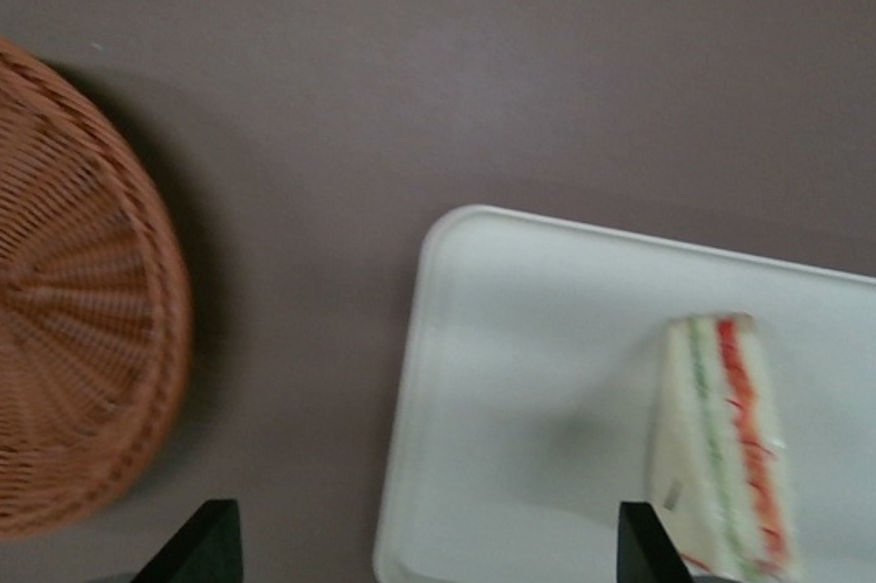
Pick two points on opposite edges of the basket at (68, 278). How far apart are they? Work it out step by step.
True span ≈ 24.3 cm
Edges: (70, 86), (70, 521)
Apparent span = 521 - 86 = 435 px
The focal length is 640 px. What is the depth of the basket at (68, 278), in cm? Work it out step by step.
Distance = focal length * true span / apparent span = 640 * 24.3 / 435 = 35.8 cm
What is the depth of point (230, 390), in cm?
40.5
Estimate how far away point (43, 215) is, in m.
0.37
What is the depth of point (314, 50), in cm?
36.2
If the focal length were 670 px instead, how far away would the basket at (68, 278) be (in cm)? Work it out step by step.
Distance = focal length * true span / apparent span = 670 * 24.3 / 435 = 37.4 cm
